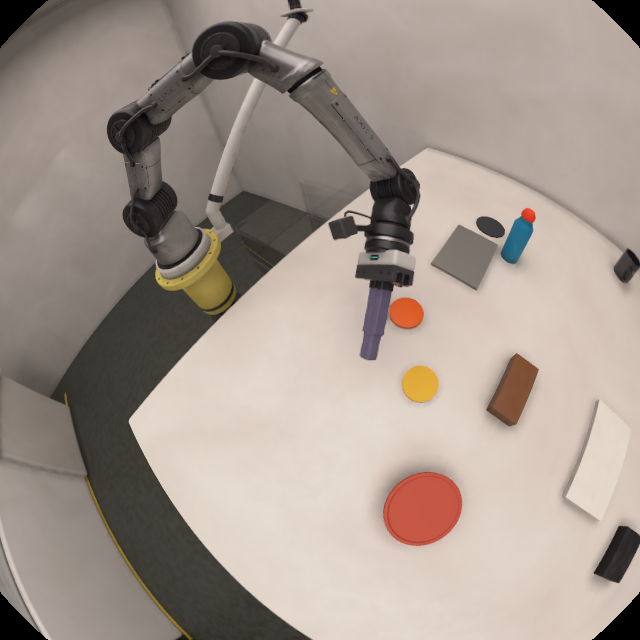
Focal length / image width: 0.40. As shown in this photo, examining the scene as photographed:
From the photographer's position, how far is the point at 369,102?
2.719 ft

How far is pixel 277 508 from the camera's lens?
0.339m

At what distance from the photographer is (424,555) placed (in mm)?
255

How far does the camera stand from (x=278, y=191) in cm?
193.8

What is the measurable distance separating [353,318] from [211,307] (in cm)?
35.5

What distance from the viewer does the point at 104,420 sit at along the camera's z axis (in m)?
1.279

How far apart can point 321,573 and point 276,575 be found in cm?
7.9

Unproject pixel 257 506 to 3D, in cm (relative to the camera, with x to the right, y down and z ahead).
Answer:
(-10.7, 32.0, 34.3)

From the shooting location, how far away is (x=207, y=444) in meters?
0.413

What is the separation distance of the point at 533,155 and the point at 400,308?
0.827 metres

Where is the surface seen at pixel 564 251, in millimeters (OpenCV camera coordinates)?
(723, -203, 479)

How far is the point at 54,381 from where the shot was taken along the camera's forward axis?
59.31 inches

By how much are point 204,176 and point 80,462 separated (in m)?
2.661

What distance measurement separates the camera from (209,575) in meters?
0.735

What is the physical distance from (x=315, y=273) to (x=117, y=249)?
211.4 centimetres

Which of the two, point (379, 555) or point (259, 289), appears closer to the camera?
point (379, 555)

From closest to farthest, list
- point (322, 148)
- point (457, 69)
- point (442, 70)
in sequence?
point (457, 69), point (442, 70), point (322, 148)

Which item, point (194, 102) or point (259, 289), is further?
point (194, 102)

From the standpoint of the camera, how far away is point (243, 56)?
0.145 m

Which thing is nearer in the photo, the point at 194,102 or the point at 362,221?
the point at 362,221

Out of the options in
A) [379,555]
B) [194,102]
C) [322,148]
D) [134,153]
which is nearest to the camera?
[134,153]

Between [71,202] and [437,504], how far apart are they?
2.501 m

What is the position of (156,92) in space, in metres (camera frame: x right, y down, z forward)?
(-0.207, -0.288, 0.178)
